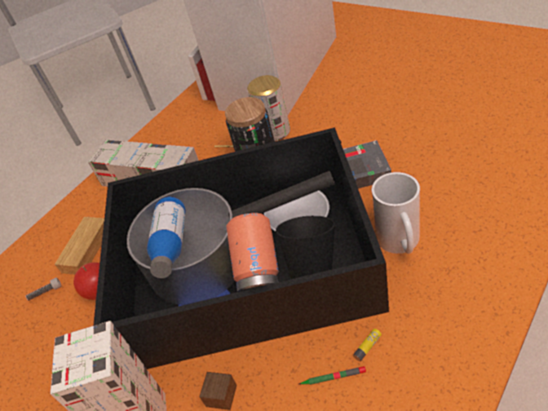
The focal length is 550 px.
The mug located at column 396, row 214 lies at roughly 80.3 cm from the camera.
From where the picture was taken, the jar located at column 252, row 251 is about 73.1 cm away.
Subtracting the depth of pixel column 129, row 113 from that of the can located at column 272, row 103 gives -158.7 cm.
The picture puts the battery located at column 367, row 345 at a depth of 75.6 cm.
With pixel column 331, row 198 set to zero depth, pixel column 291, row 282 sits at -25.4 cm.
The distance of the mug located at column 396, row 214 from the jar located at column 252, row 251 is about 22.7 cm.
